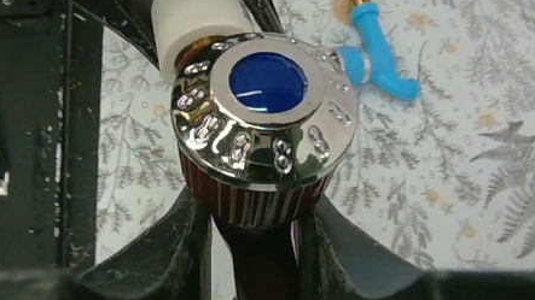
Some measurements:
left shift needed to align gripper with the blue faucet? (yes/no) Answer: No.
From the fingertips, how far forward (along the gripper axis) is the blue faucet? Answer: 22.1cm.
